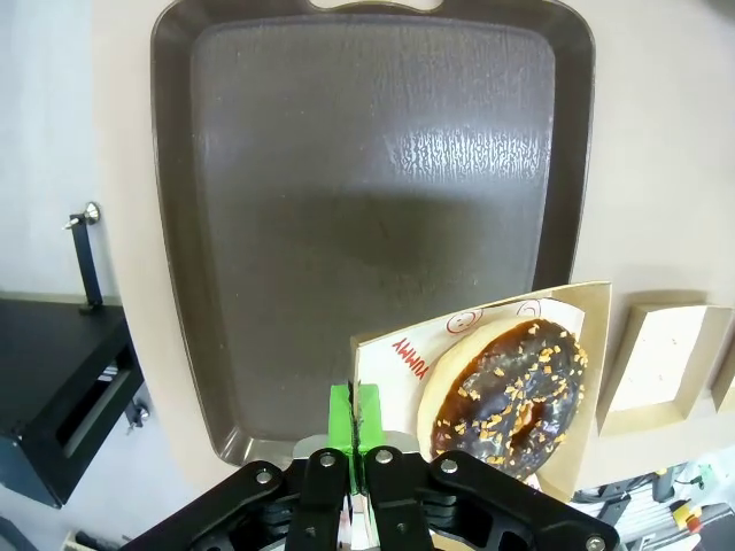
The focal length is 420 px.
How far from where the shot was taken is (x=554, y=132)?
25.8 cm

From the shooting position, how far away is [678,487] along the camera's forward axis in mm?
627

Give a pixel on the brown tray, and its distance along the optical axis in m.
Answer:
(368, 195), 0.278 m

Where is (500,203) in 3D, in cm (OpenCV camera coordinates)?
(9.4, -5.4, 28.0)

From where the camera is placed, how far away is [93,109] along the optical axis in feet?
0.829

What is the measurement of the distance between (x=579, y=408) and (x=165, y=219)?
27.7 cm

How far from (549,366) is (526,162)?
0.536ft

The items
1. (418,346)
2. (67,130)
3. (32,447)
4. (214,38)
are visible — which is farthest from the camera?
(67,130)

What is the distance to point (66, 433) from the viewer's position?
2.697 ft

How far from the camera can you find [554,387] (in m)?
0.164

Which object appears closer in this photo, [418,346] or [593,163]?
[418,346]

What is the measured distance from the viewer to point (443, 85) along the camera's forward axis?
0.248m

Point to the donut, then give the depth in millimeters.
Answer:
(511,396), 156 millimeters

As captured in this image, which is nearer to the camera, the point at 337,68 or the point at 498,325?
the point at 498,325

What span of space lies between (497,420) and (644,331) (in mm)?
271

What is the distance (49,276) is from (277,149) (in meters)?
1.403

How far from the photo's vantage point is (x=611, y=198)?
0.281 m

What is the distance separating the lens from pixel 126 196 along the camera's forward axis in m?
0.281

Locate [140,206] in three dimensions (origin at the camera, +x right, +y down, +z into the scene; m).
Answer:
(-0.173, -0.057, 0.284)
